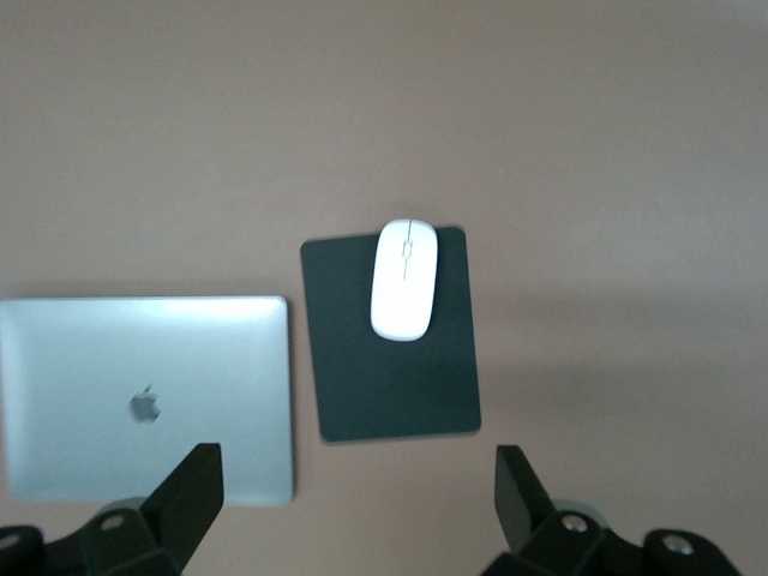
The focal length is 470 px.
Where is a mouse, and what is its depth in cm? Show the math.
Location: (405, 279)
Edge pixels: (397, 341), (410, 219)
Span in pixels = sqrt((410 - 397)**2 + (341 - 219)**2) = 123 px
Real span ~ 11.4 cm
Depth = focal length * real span / span in pixels = 470 * 11.4 / 123 = 43.6 cm
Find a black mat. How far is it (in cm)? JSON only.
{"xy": [394, 390], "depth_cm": 46.8}
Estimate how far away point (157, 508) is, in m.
0.115
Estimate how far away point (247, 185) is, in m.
0.462
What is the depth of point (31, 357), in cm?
47.7
